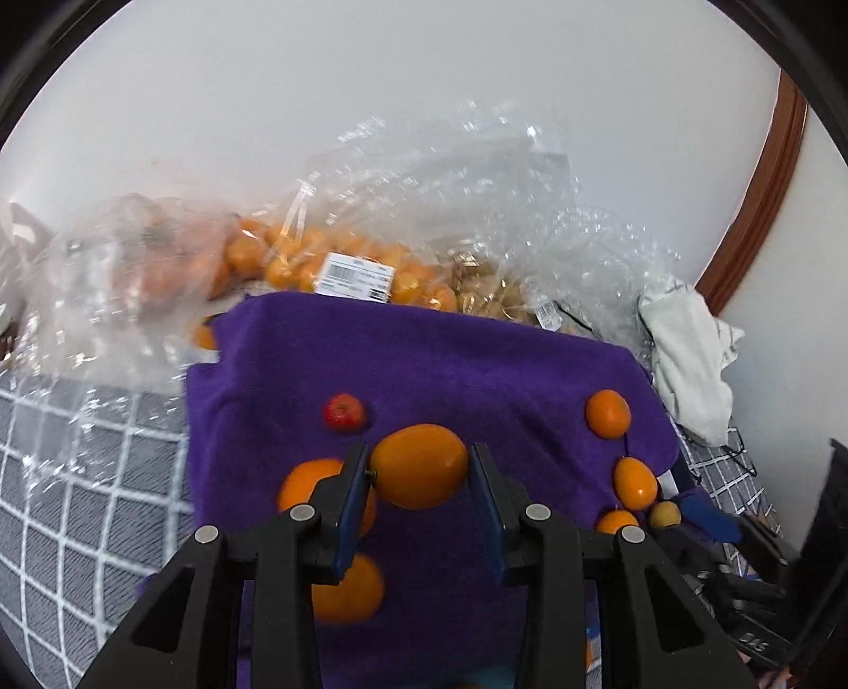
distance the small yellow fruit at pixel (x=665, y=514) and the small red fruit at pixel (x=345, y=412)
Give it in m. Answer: 0.231 metres.
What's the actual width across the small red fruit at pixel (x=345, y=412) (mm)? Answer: 24 millimetres.
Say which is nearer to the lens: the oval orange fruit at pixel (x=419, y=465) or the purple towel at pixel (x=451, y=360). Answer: The oval orange fruit.
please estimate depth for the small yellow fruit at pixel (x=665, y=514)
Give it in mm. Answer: 166 millimetres.
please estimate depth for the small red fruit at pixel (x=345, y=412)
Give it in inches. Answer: 6.7 inches.
